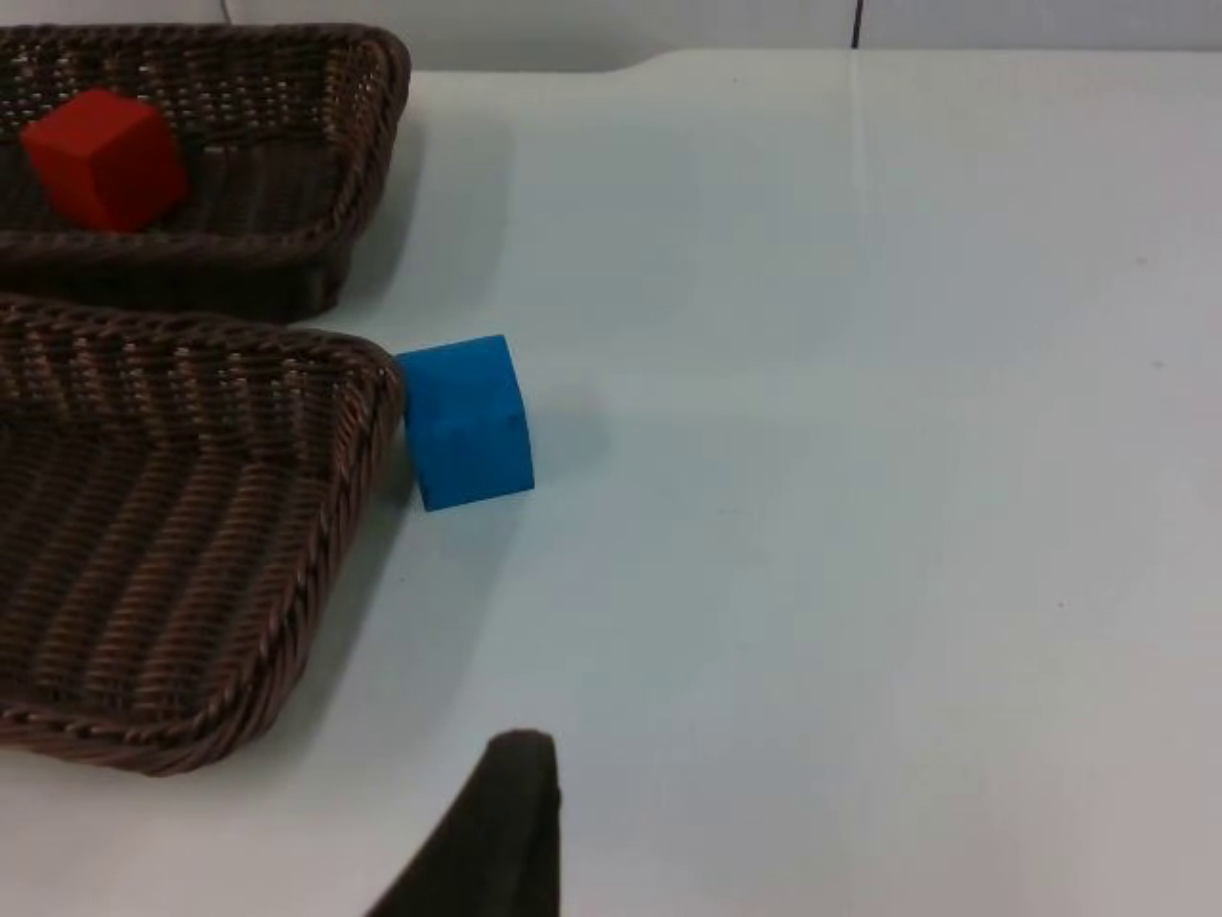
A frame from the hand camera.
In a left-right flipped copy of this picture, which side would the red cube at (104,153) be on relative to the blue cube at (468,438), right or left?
right
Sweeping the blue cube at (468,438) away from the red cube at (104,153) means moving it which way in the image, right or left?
right
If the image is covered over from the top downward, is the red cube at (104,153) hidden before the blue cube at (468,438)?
yes
